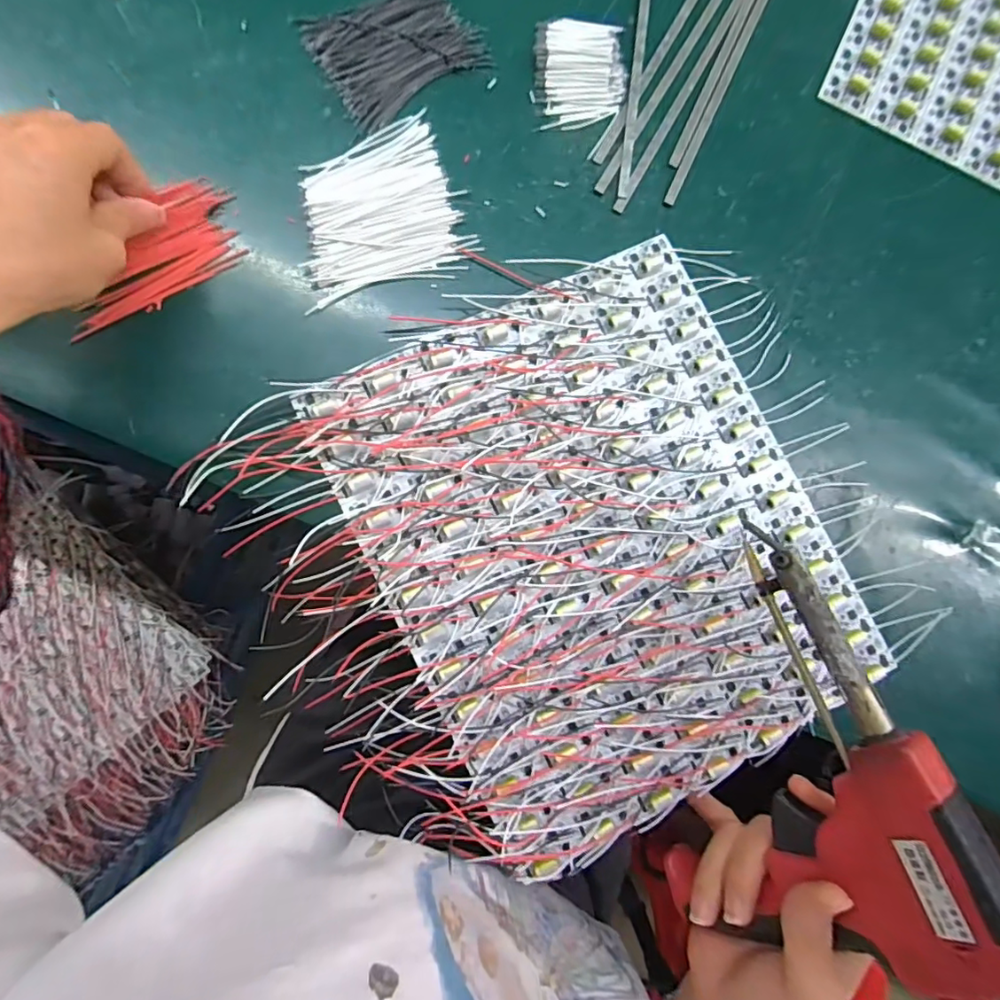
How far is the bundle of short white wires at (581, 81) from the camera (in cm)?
33.1
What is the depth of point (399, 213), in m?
0.31
